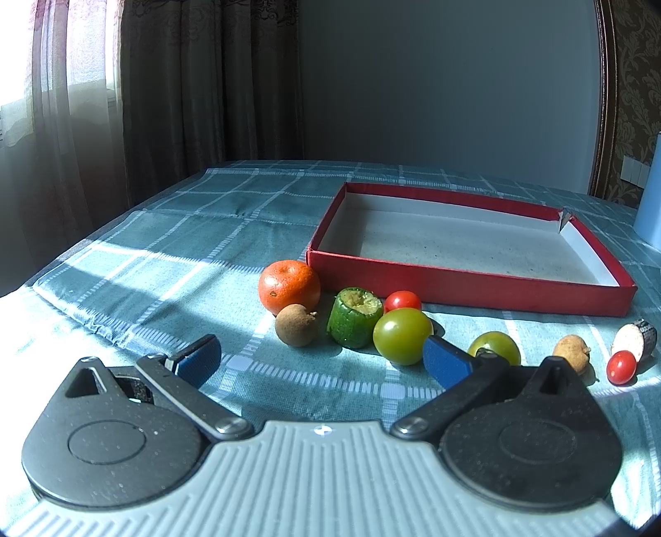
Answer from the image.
When you look at this photo, can you tell me which of the two, the surface at (313, 70) or the surface at (282, 174), is positioned farther away from the camera that took it?
the surface at (313, 70)
Guess how far the surface at (527, 273) is from the lens.
approx. 26.2 cm
distance from camera to the surface at (353, 128)?
approx. 122.3 cm
the depth at the surface at (303, 418)?
approx. 14.1 cm
